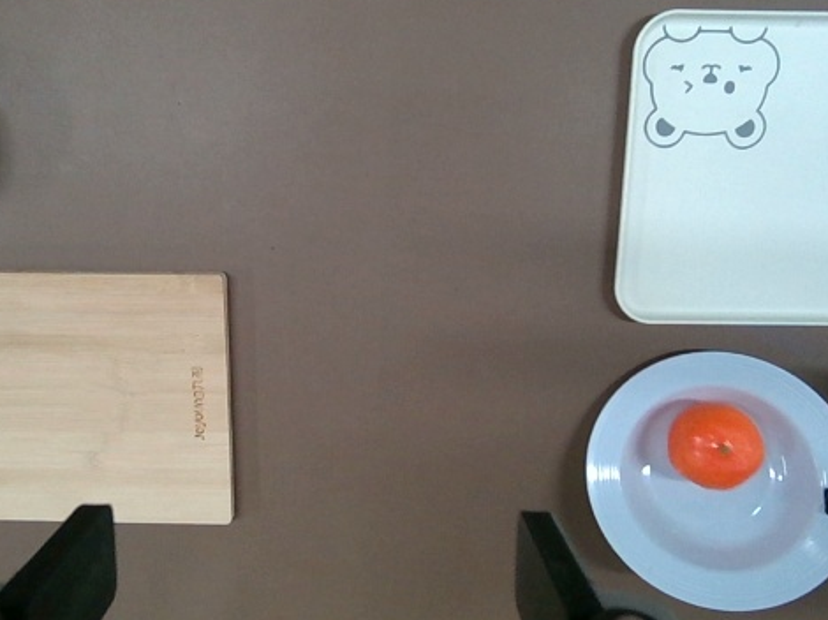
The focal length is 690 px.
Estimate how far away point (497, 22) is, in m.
0.570
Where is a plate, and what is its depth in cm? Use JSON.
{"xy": [751, 546], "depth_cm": 64.7}
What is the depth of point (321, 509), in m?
0.652
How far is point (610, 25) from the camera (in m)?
0.570
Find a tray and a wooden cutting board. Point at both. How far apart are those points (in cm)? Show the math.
Tray: at (770, 191), depth: about 59.2 cm
Wooden cutting board: at (85, 381), depth: about 61.7 cm
Offset across the image: about 63.1 cm
Depth offset = 61.7 - 59.2 = 2.5 cm
Straight-line distance = sqrt(offset across the image^2 + depth offset^2) = sqrt(63.1^2 + 2.5^2) = 63.1 cm
